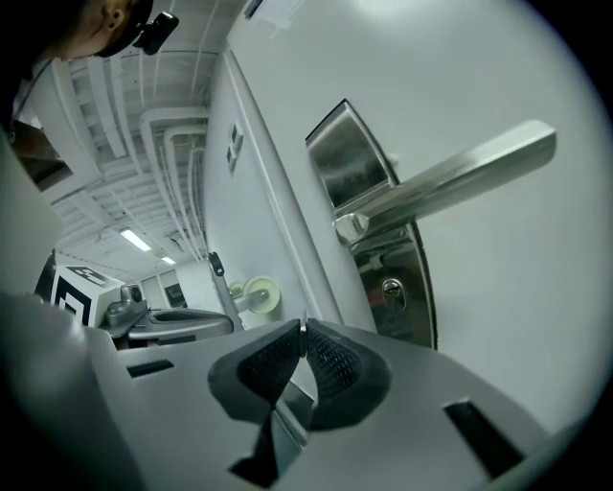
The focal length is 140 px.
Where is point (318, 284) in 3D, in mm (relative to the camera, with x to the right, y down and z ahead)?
(23, 67, 274)

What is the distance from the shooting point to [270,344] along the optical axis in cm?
6.8

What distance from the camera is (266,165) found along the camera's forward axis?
11.26 inches

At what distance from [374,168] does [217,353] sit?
170 millimetres

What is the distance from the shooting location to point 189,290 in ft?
12.632

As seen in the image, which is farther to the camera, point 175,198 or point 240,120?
point 175,198

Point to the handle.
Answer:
(451,178)

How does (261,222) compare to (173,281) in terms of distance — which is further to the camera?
(173,281)

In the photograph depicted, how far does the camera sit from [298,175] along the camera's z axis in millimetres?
198

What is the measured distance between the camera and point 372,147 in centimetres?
11.0

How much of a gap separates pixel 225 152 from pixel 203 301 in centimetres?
500.2

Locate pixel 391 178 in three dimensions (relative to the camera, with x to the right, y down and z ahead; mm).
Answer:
(74, -62, 109)

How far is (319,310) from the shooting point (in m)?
0.296

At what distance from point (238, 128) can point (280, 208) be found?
37.7cm

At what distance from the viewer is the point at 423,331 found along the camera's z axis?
11.7 centimetres

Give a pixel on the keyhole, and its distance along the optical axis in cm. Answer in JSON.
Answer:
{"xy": [391, 289], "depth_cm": 13.6}

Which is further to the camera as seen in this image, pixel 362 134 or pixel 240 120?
pixel 240 120

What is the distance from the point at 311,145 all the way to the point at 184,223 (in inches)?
117.02

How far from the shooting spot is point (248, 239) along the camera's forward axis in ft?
1.842
